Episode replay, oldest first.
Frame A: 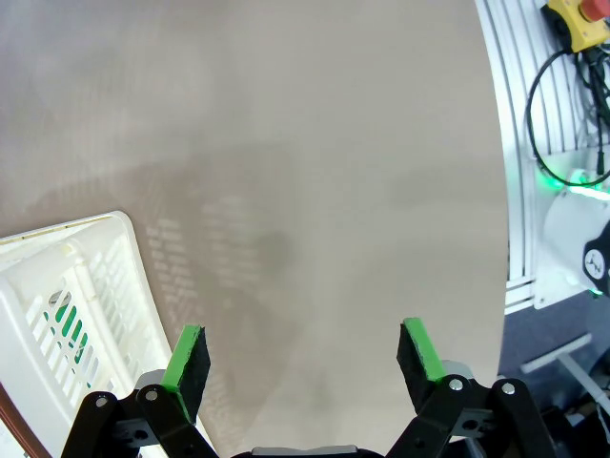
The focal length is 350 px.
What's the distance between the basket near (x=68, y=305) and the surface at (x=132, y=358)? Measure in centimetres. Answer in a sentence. The 3D distance between the basket near (x=68, y=305) and the surface at (x=132, y=358) comes to 9.0cm.
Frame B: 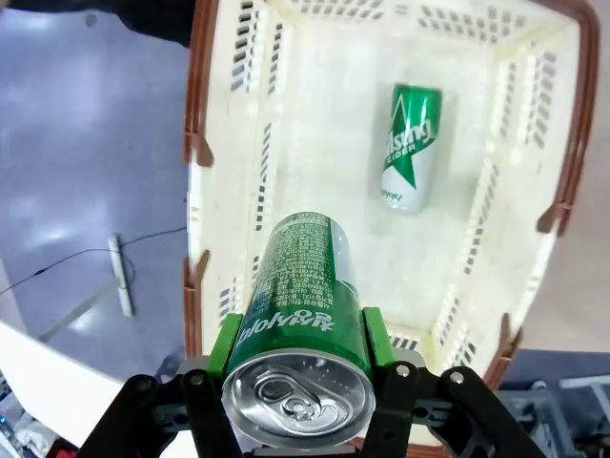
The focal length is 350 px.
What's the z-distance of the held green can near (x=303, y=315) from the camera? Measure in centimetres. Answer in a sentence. The depth of the held green can near (x=303, y=315) is 11.2cm.
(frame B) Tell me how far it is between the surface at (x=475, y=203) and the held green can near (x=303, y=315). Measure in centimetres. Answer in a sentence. The surface at (x=475, y=203) and the held green can near (x=303, y=315) sit about 31.8cm from each other.
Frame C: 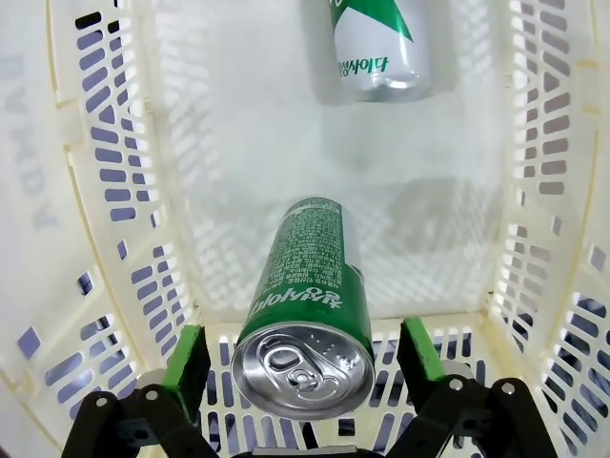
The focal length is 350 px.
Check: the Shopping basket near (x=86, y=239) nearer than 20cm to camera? Yes
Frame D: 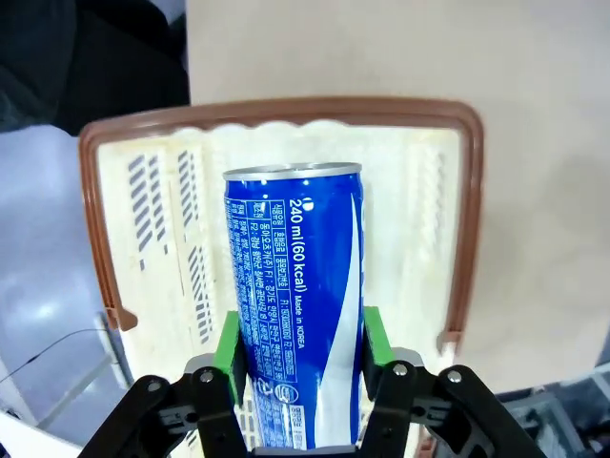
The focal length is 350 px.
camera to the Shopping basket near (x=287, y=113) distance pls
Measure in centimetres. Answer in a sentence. The Shopping basket near (x=287, y=113) appears at a camera distance of 17.2cm.
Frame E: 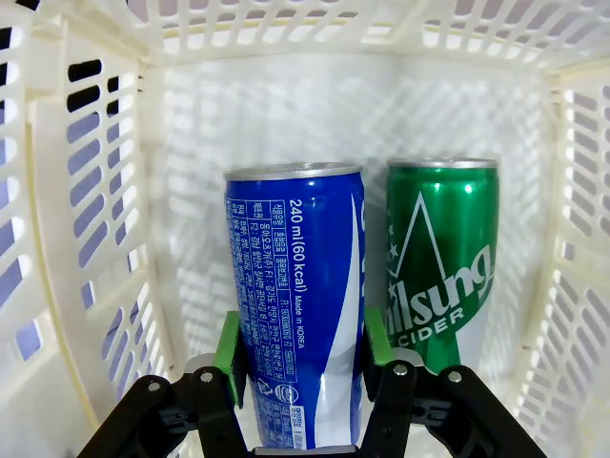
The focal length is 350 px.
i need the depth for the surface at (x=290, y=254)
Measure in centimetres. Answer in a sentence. The range from the camera to the surface at (x=290, y=254) is 11.0cm.
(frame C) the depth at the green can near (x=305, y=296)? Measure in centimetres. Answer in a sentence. Seen from the camera, the green can near (x=305, y=296) lies at a depth of 12.1cm.
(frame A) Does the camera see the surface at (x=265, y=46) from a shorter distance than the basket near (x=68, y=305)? No
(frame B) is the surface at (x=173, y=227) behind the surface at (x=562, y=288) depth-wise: Yes
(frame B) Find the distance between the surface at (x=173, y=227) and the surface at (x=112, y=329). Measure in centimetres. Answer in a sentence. Taking depth into account, the surface at (x=173, y=227) and the surface at (x=112, y=329) are 90.1cm apart.
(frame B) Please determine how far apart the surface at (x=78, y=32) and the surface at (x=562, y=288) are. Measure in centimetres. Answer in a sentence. Measured point to point, the surface at (x=78, y=32) and the surface at (x=562, y=288) are 200.5cm apart.
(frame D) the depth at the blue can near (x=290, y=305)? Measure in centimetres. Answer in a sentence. Judging by eye, the blue can near (x=290, y=305) is 11.4cm from the camera.
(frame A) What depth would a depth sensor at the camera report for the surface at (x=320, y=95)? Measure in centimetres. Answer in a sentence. Along the camera's viewing axis, the surface at (x=320, y=95) is 26.0cm out.
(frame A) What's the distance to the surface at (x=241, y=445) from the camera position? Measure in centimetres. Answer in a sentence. The surface at (x=241, y=445) is at a depth of 37.7cm.
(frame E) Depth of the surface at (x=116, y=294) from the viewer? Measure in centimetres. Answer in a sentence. The surface at (x=116, y=294) has a depth from the camera of 13.5cm.
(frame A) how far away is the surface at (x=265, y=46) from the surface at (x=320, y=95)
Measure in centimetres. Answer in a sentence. The surface at (x=320, y=95) and the surface at (x=265, y=46) are 6.0cm apart.
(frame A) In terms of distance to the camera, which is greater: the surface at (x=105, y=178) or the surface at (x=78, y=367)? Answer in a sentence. Between the surface at (x=105, y=178) and the surface at (x=78, y=367), the more distant from the lens is the surface at (x=105, y=178).
